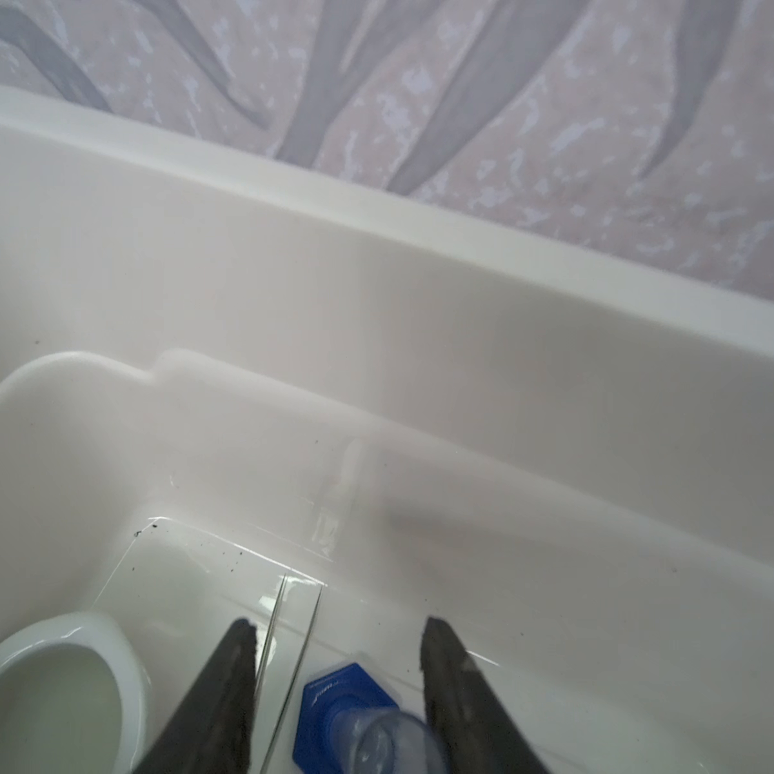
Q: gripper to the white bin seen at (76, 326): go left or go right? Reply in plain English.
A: Easy: left.
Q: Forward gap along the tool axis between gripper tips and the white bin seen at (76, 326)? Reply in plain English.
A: Approximately 2.5 inches.
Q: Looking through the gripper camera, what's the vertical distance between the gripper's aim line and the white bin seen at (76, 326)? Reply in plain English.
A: Go 1.7 inches up.
